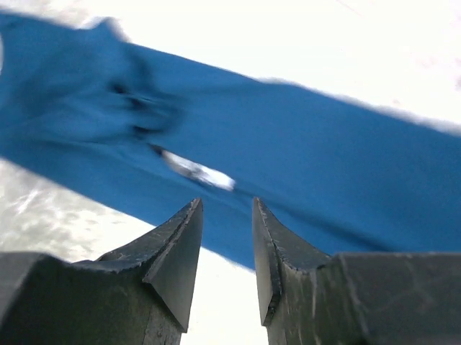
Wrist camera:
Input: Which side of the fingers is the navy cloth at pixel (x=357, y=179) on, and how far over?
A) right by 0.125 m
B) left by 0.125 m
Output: A
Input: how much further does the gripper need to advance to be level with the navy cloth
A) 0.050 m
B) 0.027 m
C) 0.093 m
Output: C
